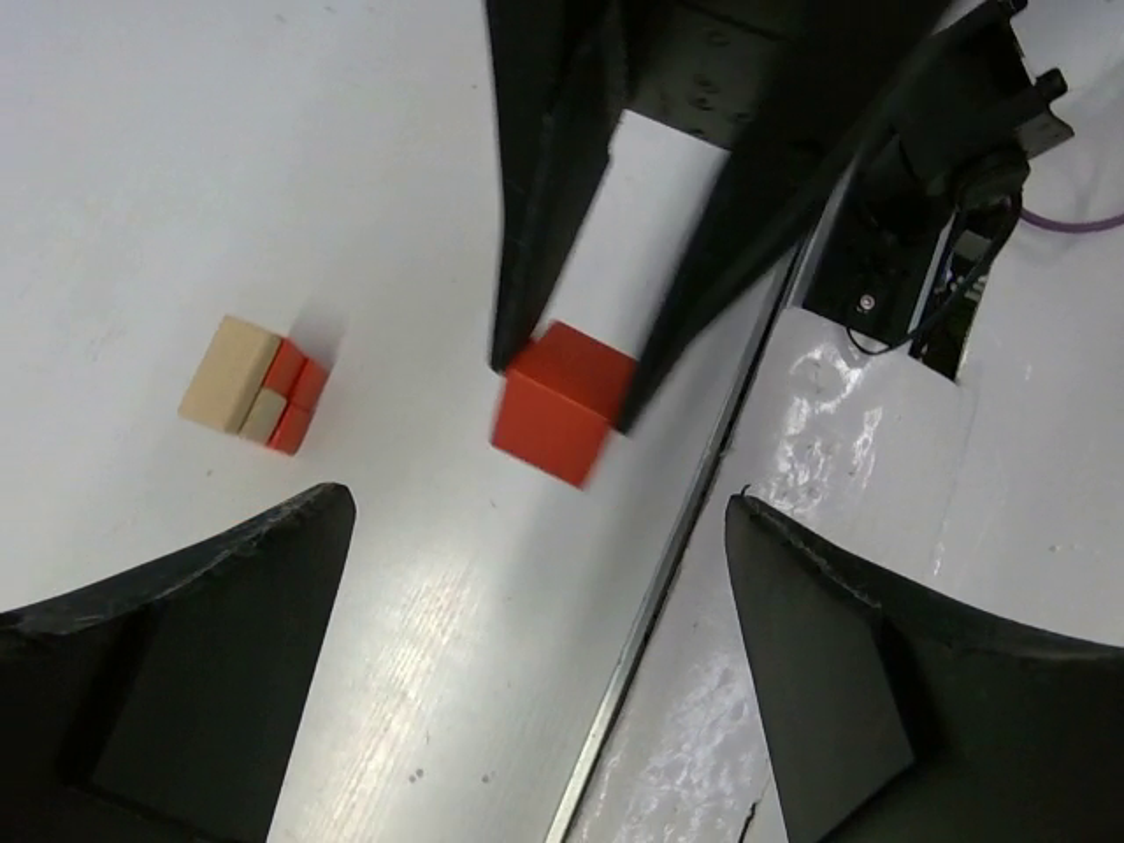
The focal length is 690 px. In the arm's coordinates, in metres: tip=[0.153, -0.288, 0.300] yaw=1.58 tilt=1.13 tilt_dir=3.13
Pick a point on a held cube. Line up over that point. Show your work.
Held cube: at (562, 403)
Going straight down, the gripper lands at: (532, 567)
Offset right in the picture: about 0.007 m
Offset up in the picture: about 0.029 m
Picture right, in the arm's axes = (cos(yaw), sin(yaw)) = (cos(1.58), sin(1.58)) = (-0.009, 1.000)
Picture up, in the arm's axes = (-sin(yaw), cos(yaw)) = (-1.000, -0.009)
Move = offset right * picture right + offset up * picture up = 0.007 * (-0.009, 1.000) + 0.029 * (-1.000, -0.009) = (-0.029, 0.007) m
New position = tip + move = (0.153, -0.288) + (-0.029, 0.007) = (0.124, -0.281) m
Distance to move = sqrt((-0.029)^2 + 0.007^2) = 0.030 m
Lined up to begin with (within 0.02 m)? 0.030 >= 0.02, so no
